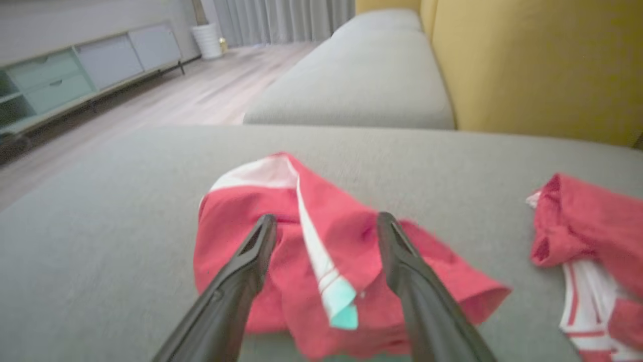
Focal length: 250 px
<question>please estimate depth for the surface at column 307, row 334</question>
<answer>0.155 m</answer>
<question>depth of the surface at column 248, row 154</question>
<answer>0.399 m</answer>
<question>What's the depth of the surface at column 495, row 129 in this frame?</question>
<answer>0.501 m</answer>
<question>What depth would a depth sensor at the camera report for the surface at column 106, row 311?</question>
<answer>0.231 m</answer>
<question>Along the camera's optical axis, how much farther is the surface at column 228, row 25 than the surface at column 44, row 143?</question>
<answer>1.969 m</answer>
